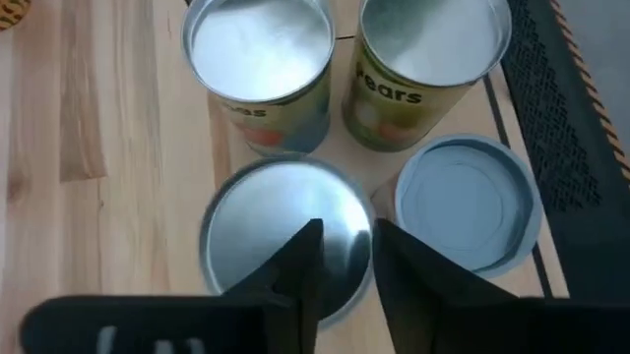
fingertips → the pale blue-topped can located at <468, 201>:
67 mm
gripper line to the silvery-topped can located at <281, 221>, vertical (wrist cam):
2 mm up
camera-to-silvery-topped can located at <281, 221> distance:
113 mm
